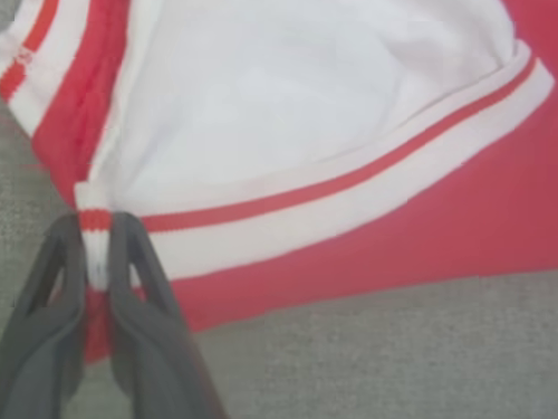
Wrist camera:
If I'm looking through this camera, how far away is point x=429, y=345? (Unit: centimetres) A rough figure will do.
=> Roughly 18 cm.
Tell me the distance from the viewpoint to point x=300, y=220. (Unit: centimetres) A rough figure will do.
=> Roughly 15 cm.
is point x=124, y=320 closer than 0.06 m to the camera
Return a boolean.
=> False
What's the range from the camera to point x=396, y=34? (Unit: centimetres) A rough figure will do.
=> Roughly 17 cm.
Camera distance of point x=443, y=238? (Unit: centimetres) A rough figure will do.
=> Roughly 18 cm.
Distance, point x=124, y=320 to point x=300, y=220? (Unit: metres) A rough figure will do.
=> Roughly 0.08 m.
